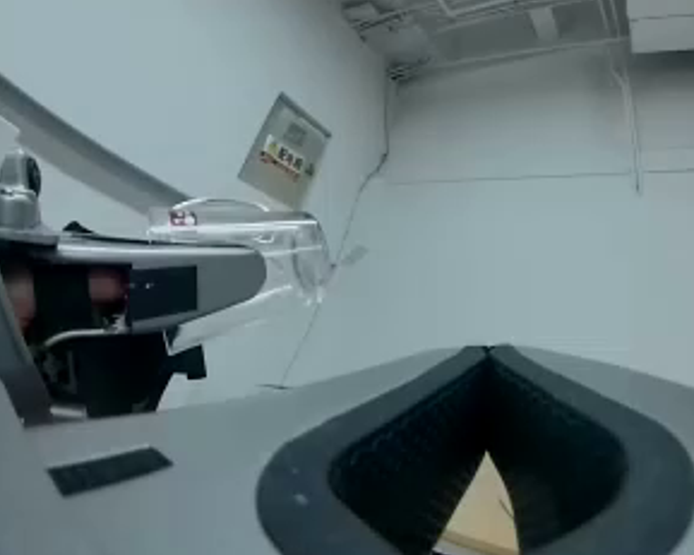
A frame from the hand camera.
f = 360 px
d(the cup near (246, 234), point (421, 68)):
2.77 meters
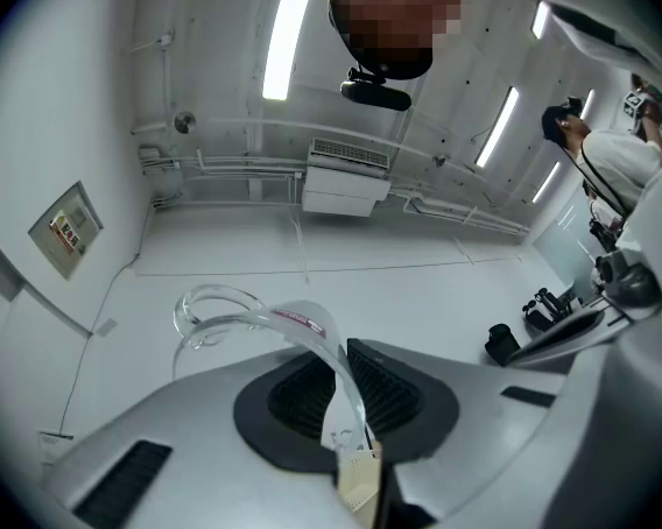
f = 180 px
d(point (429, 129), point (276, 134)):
2.19 meters
